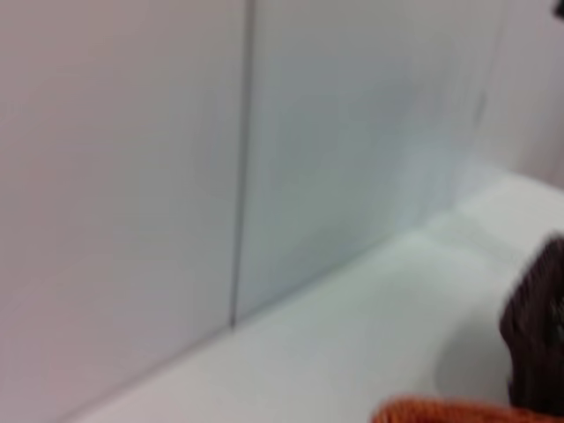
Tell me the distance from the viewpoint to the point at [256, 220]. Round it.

Approximately 50 centimetres.

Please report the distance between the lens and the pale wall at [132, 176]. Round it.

Approximately 38 centimetres.

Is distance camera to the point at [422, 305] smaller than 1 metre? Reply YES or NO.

YES.

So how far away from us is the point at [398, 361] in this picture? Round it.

Approximately 52 centimetres.

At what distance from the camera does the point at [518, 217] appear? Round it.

Approximately 82 centimetres.

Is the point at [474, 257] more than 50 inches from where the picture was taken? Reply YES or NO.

NO.

